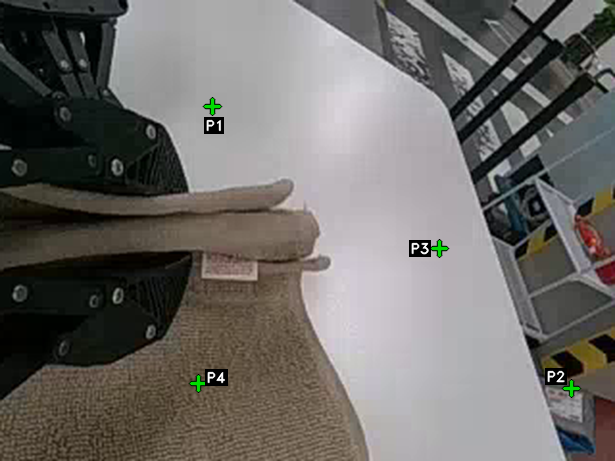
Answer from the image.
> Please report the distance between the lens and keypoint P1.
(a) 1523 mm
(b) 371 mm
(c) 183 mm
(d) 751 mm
(b) 371 mm
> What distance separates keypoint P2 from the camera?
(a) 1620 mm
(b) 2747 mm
(a) 1620 mm
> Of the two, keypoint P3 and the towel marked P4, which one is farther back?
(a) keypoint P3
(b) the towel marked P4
(a) keypoint P3
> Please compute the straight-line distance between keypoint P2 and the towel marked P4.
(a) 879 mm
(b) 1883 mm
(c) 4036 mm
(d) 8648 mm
(b) 1883 mm
